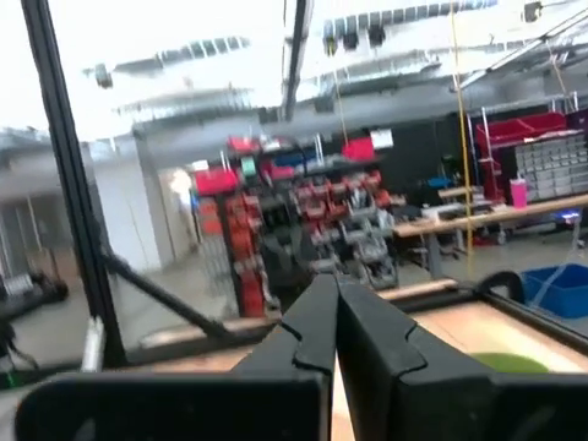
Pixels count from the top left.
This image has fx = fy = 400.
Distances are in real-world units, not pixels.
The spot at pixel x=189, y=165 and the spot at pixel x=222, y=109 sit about 0.7 m from each other.
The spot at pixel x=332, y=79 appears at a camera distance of 4.5 m.
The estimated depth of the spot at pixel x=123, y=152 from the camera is 4.4 m.
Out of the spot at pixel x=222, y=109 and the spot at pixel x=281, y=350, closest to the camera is the spot at pixel x=281, y=350.
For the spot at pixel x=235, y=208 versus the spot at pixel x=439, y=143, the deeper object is the spot at pixel x=439, y=143.
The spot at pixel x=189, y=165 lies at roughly 4.5 m from the camera.
